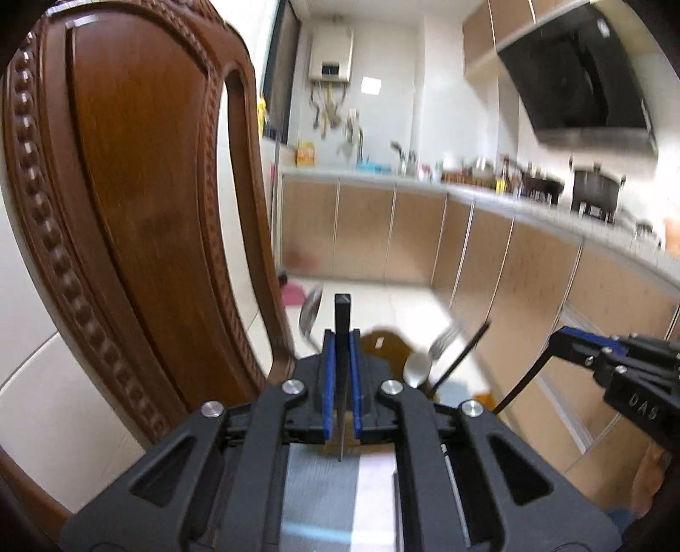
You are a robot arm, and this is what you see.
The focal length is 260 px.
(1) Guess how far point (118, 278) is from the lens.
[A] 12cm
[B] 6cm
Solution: [A] 12cm
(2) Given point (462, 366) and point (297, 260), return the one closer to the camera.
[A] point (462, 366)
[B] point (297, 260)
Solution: [A] point (462, 366)
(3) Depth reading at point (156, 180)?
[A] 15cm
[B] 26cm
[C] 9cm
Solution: [A] 15cm
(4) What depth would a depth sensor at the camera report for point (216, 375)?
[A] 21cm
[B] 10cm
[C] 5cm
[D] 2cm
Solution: [A] 21cm
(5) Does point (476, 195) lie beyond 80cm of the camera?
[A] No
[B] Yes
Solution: [B] Yes
